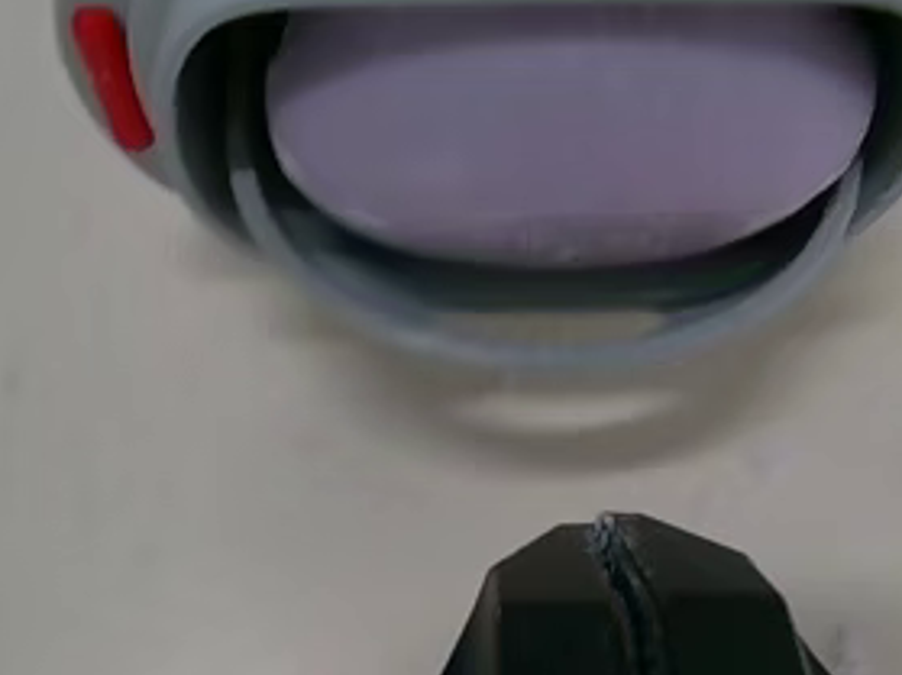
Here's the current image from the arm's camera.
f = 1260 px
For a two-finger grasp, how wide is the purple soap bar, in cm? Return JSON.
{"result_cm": 1.8}
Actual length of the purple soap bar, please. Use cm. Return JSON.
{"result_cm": 4.1}
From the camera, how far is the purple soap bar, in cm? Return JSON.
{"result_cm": 8.4}
